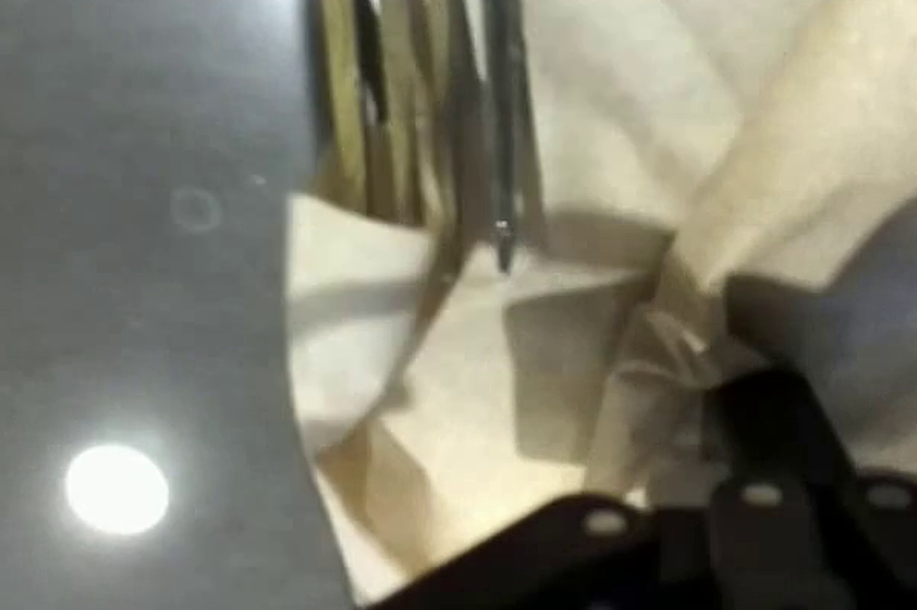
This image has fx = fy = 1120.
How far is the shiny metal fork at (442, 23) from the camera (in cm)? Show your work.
True span ≈ 2.7 cm
Edge pixels: (321, 33), (520, 17)
Span in the image = √((520 − 321)² + (33 − 17)²) = 200 px
Depth = focal length × true span / span in the image = 1120 × 2.7 / 200 = 15.1 cm
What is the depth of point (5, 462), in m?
0.184
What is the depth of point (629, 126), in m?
0.154
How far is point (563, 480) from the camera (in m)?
0.174
